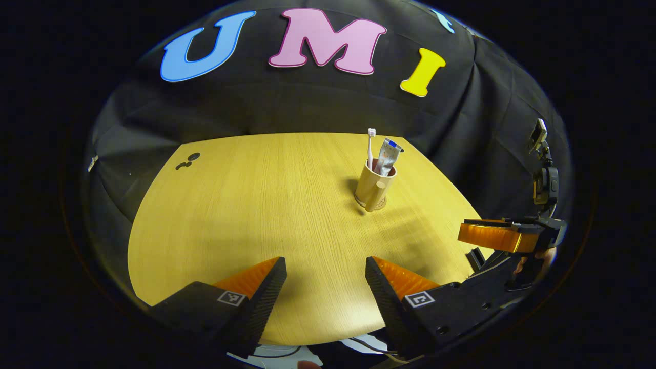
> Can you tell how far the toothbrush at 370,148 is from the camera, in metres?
0.364 m.
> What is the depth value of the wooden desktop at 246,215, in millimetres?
330 mm.
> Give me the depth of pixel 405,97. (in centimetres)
53.0 cm.
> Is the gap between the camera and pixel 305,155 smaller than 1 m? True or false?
True.
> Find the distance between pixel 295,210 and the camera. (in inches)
14.4 in.
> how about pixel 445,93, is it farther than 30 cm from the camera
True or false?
True.
